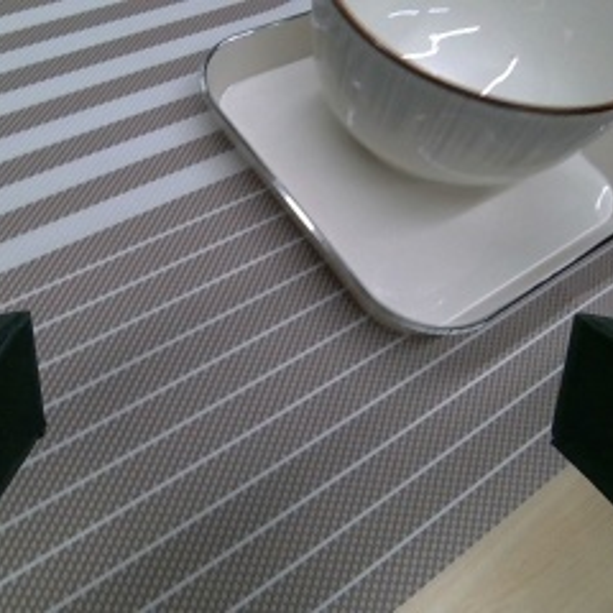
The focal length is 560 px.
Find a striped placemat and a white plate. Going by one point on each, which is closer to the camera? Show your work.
Striped placemat: at (289, 450), depth ≈ 17.2 cm
White plate: at (438, 251), depth ≈ 21.2 cm
Depths: 17.2 < 21.2
Closer to the camera: striped placemat
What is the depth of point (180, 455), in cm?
16.7
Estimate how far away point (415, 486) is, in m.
0.171
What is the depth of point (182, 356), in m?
0.182
